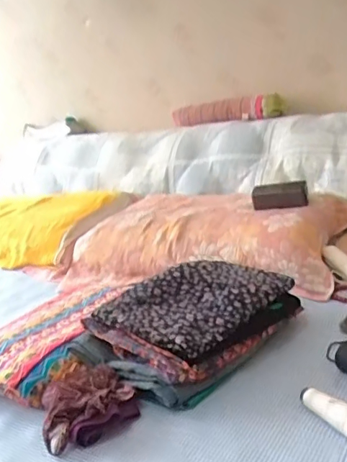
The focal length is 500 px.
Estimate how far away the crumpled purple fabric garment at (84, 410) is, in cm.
70.7
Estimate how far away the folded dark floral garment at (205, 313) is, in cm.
83.5
